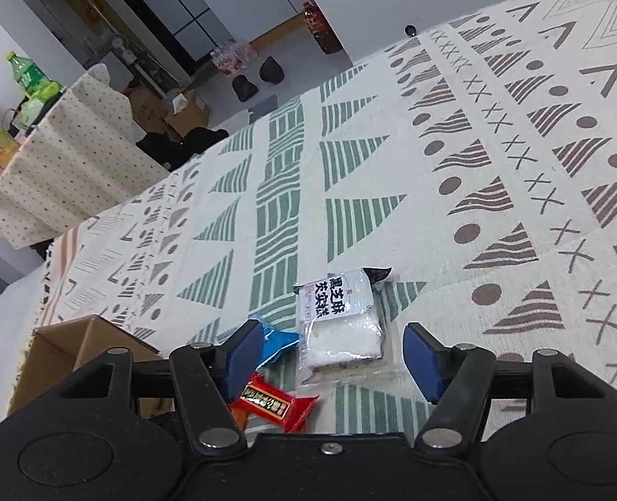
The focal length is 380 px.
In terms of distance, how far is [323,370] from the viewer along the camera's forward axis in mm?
237

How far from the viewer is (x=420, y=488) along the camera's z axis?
4.6 cm

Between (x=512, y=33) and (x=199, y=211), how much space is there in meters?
0.431

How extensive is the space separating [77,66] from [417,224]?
1.938 m

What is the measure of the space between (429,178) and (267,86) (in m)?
1.808

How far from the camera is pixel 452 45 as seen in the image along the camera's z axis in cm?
35.7

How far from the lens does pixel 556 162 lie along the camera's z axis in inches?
8.53

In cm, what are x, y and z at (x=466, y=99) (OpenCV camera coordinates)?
(14.1, -13.6, 30.2)

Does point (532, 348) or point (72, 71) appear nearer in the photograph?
point (532, 348)

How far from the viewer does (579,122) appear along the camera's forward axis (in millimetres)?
216

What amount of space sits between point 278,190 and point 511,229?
0.243 meters

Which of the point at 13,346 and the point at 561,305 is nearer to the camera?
the point at 561,305

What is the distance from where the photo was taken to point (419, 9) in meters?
1.145

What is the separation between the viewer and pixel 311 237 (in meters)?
0.322

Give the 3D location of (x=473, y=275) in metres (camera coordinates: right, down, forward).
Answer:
(0.100, 0.016, 0.216)

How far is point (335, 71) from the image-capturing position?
1.546 metres

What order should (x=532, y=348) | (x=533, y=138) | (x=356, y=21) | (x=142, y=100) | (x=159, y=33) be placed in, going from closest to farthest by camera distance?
1. (x=532, y=348)
2. (x=533, y=138)
3. (x=356, y=21)
4. (x=142, y=100)
5. (x=159, y=33)

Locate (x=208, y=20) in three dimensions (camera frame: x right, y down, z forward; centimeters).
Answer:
(-86.9, -190.8, 268.5)

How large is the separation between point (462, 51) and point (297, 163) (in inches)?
8.62

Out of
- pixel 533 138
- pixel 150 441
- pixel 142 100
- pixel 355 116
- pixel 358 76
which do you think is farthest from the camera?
pixel 142 100

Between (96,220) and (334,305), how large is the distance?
70.3 centimetres

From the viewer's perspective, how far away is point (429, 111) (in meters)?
0.321

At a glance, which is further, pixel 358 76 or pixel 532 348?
pixel 358 76
